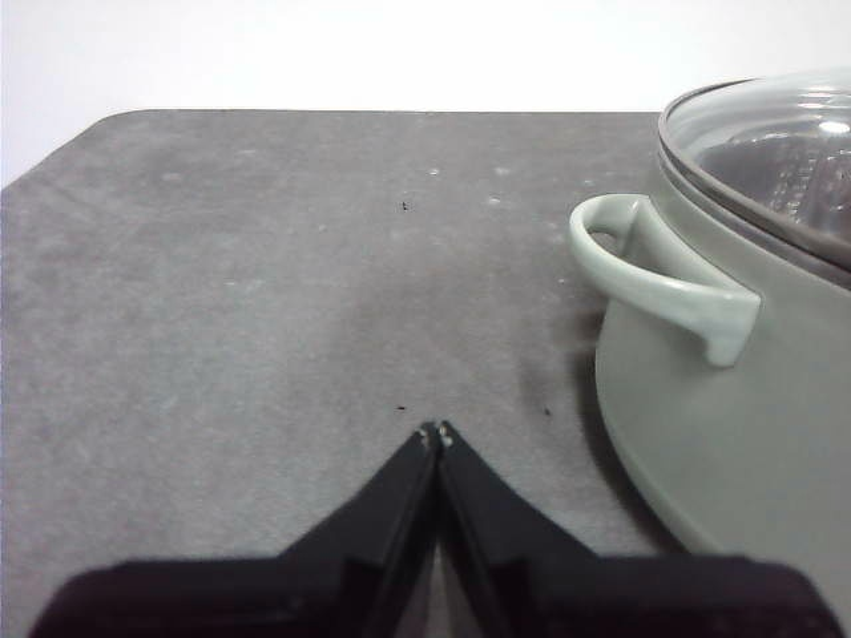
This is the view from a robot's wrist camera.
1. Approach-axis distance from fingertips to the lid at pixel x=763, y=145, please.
0.18 m.
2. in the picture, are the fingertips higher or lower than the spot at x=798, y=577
Higher.
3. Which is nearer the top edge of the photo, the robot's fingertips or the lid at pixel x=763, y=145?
The lid at pixel x=763, y=145.
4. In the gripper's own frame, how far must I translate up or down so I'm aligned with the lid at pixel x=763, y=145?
Up 0.05 m.
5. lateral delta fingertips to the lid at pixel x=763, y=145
Right 0.15 m.
